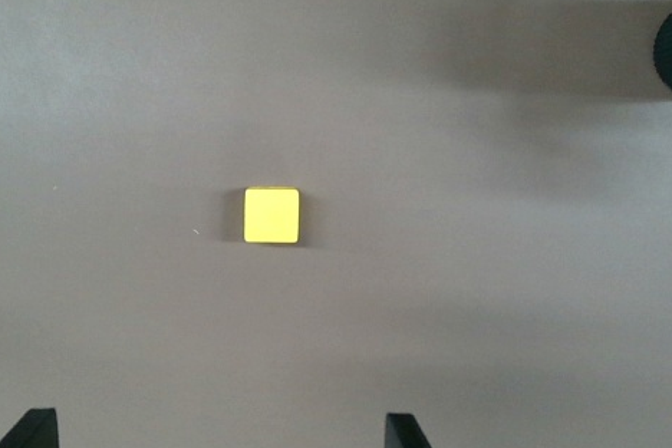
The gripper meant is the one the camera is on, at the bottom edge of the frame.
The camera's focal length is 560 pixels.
how far ahead of the gripper tips is the yellow block along its axis
0.36 metres
Gripper needs to go left or right to reach the yellow block?
right
If I want the jaws centered on the yellow block vertically in the wrist view, how far up or down do I go?
up: 0.03 metres
